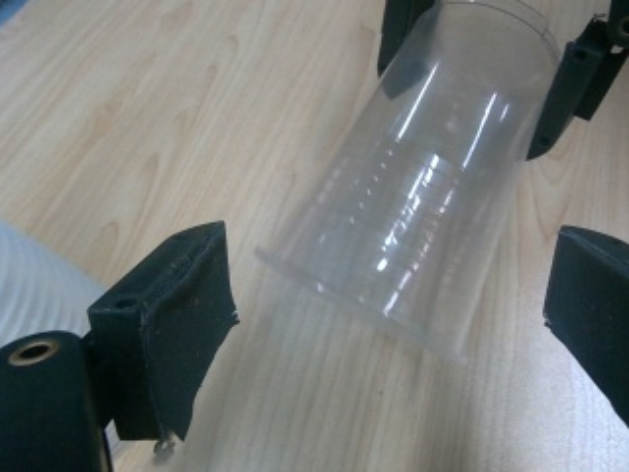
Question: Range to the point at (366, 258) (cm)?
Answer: It's about 19 centimetres away.

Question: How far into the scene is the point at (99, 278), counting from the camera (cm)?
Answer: Approximately 23 centimetres.

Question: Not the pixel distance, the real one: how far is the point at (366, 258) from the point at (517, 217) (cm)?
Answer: My estimate is 7 centimetres.

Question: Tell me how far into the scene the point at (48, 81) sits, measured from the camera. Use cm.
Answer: I'd say 35 centimetres.

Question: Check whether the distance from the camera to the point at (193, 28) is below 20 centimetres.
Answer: no

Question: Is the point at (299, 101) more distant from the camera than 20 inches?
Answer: no

